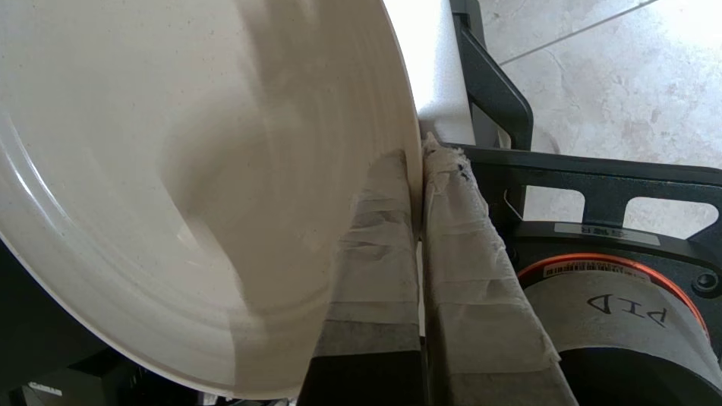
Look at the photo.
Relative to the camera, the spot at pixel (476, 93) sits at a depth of 463 millimetres.
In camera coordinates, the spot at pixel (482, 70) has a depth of 455 millimetres.
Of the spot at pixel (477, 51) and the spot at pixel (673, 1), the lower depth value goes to the spot at pixel (477, 51).
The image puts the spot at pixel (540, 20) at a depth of 613 millimetres.
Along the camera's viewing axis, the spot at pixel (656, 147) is 623 millimetres out.
